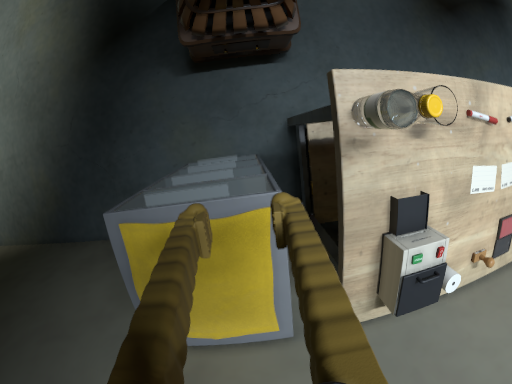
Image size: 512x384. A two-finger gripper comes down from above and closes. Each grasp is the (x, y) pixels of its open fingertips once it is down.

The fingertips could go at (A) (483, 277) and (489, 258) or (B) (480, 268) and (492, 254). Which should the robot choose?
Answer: B

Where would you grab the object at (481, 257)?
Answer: [[484, 268], [488, 251]]

